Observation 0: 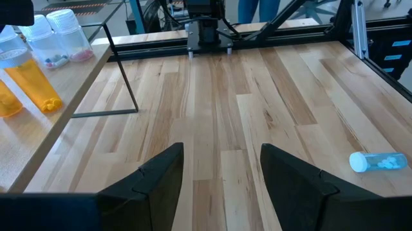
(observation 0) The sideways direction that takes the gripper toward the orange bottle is left.
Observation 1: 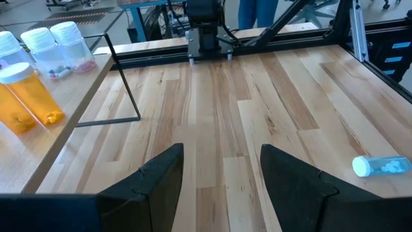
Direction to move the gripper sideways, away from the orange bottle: right.
